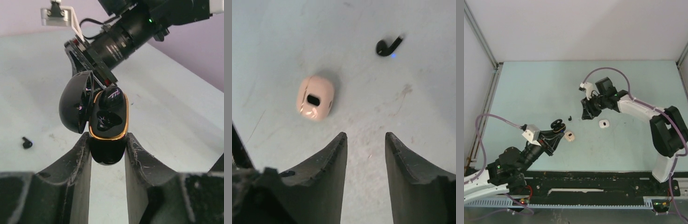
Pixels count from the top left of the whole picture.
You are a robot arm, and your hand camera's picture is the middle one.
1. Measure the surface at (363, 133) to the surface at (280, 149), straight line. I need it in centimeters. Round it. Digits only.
14
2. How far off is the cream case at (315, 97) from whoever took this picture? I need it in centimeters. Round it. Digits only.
24
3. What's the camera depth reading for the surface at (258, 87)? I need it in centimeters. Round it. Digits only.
31
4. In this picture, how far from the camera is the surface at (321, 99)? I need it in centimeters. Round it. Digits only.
24
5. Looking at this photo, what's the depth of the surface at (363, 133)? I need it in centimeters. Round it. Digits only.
24
